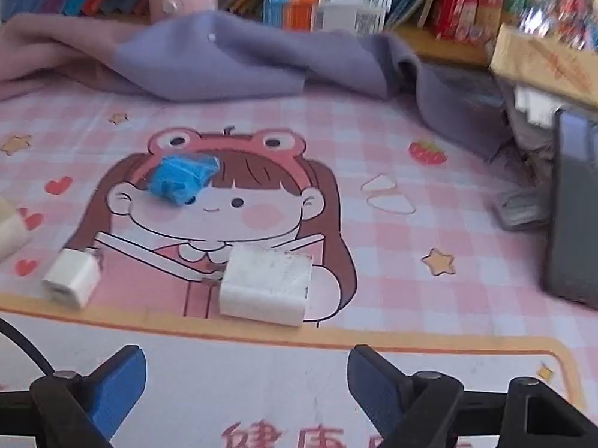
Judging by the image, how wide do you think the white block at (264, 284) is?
5.0 cm
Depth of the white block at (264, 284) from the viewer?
25.9 cm
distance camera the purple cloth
42.4 cm
